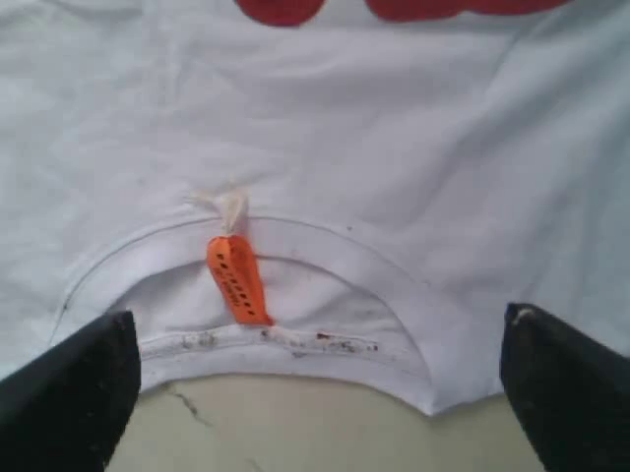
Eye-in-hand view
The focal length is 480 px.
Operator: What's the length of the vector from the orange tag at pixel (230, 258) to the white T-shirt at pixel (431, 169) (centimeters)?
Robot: 9.0 centimeters
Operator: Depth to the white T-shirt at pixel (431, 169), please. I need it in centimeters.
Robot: 19.8 centimeters
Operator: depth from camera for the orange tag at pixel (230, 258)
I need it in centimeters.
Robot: 20.2 centimeters
